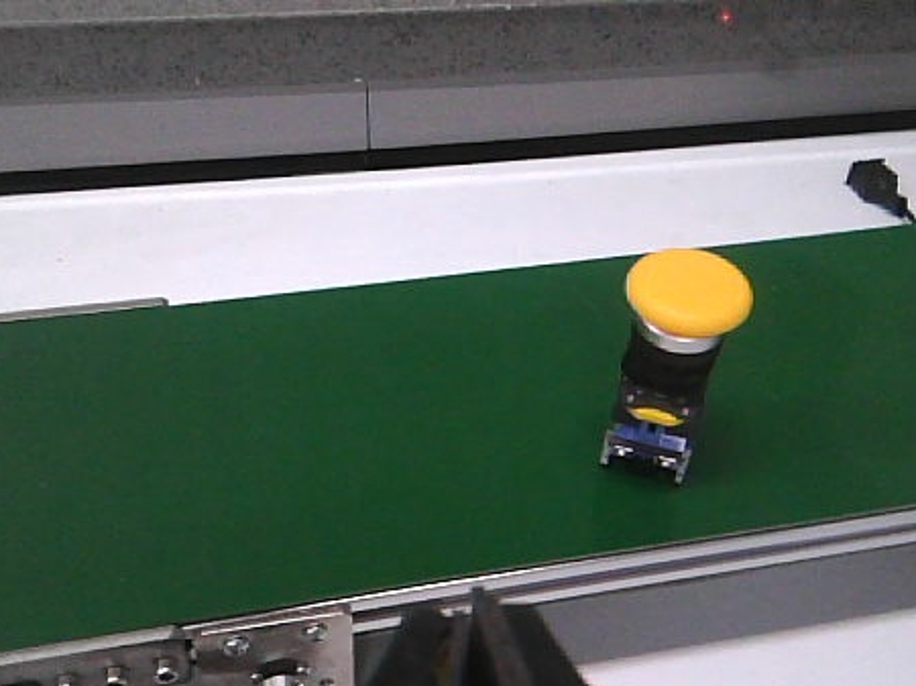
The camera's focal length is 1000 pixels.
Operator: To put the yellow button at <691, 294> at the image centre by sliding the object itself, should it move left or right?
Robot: left
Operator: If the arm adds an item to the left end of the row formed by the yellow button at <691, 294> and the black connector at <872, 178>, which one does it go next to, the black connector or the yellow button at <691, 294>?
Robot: the yellow button
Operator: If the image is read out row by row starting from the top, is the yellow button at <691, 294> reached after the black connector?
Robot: yes
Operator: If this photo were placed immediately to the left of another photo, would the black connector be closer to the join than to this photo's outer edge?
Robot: yes
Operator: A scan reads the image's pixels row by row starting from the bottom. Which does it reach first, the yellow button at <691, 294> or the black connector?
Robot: the yellow button
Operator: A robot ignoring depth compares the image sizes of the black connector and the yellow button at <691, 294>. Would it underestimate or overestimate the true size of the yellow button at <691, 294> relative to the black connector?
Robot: overestimate
